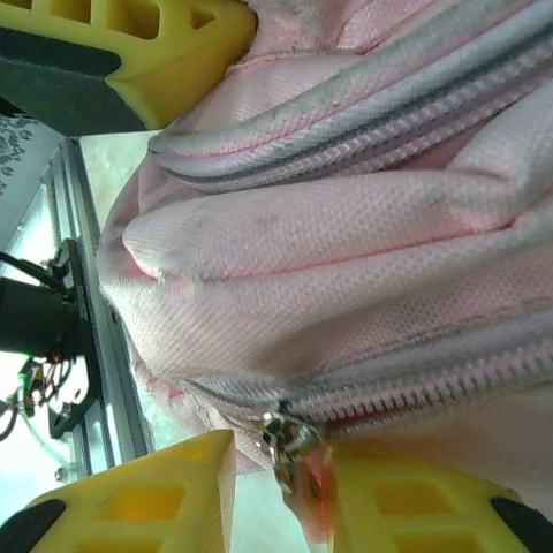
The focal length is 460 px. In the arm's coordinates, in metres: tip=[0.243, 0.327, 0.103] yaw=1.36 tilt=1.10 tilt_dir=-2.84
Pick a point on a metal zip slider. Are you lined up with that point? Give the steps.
Metal zip slider: at (292, 440)
Going straight down, the gripper lands at: (463, 466)
Error right in the picture ~ 0.012 m (as if seen from straight overhead; perspective puts the point's pixel left of the landing spot)
Error up in the picture ~ 0.001 m
Picture right, in the arm's axes = (cos(yaw), sin(yaw)) = (cos(1.36), sin(1.36)) = (0.209, 0.978)
Picture up, in the arm's axes = (-sin(yaw), cos(yaw)) = (-0.978, 0.209)
Move = error right * picture right + error up * picture up = 0.012 * (0.209, 0.978) + 0.001 * (-0.978, 0.209) = (0.002, 0.012) m
New position = tip + move = (0.243, 0.327) + (0.002, 0.012) = (0.245, 0.339) m
Distance to move = sqrt(0.002**2 + 0.012**2) = 0.012 m
Lined up (within 0.02 m)? 0.012 < 0.02, so yes
